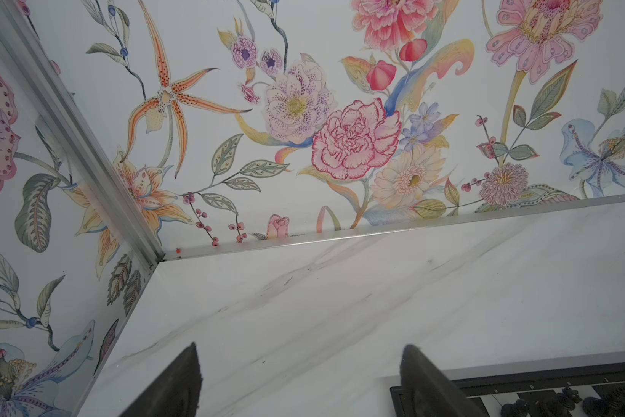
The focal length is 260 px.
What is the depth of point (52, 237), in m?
0.375
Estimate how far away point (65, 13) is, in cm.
34.0
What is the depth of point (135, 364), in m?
0.365
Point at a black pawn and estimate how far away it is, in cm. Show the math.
Location: (554, 409)
Edges: (544, 416), (579, 396)
Apparent span = √((579 - 544)² + (416 - 396)²) = 40 px
Real span ≈ 3.8 cm
Depth = focal length · real span / apparent span = 260 · 3.8 / 40 = 24.7 cm
